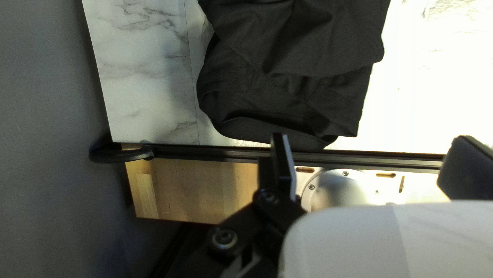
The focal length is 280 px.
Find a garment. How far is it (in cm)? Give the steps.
Pixel: (295, 49)
Endpoints: (199, 75), (369, 75)
Size in the image = 369 - 199 = 170 px
Real size: about 21.4 cm
Depth = focal length * real size / size in the image = 280 * 21.4 / 170 = 35.2 cm
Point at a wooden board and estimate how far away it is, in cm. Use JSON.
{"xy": [185, 190], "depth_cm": 50.6}
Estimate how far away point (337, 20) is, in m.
0.326
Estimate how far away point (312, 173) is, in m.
0.444
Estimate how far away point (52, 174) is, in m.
0.408
